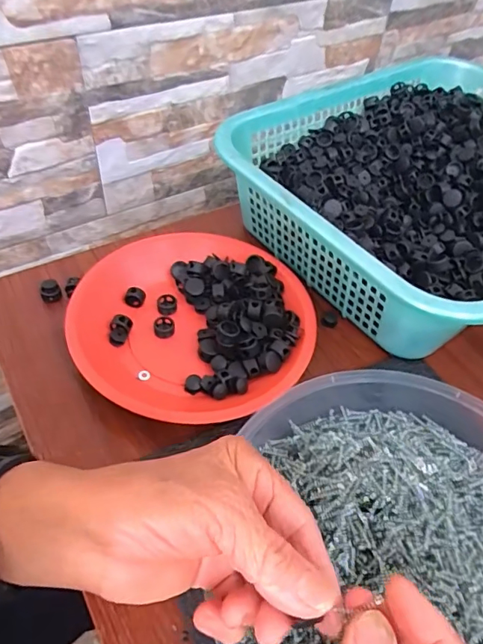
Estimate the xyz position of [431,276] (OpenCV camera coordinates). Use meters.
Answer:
(0.156, -0.038, 0.402)

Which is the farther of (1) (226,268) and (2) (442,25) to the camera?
(2) (442,25)

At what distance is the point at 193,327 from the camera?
0.416m

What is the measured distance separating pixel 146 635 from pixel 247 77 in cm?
54.4

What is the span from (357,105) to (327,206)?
180mm

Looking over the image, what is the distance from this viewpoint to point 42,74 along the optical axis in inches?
17.37

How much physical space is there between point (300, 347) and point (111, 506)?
21.9 centimetres

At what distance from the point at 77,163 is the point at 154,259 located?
16.3cm

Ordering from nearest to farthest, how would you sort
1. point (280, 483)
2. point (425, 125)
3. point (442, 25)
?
point (280, 483) → point (425, 125) → point (442, 25)

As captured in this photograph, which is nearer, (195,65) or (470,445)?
(470,445)

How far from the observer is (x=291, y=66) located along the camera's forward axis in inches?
23.12

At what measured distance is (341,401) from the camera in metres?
0.361

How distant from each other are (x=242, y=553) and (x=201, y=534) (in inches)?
0.72

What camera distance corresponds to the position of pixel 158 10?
1.508ft

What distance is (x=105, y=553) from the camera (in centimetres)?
20.1

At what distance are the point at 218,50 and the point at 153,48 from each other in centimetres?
7.6

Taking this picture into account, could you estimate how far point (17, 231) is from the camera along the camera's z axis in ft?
1.749

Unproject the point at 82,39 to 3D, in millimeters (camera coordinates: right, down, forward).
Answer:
(-142, -253, 437)

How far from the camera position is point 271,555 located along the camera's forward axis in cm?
19.8

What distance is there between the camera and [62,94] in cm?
46.1

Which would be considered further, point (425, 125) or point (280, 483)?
point (425, 125)

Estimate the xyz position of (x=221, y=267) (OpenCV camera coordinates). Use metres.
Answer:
(-0.018, -0.049, 0.440)

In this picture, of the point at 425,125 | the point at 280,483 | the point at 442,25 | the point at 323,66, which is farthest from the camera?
the point at 442,25
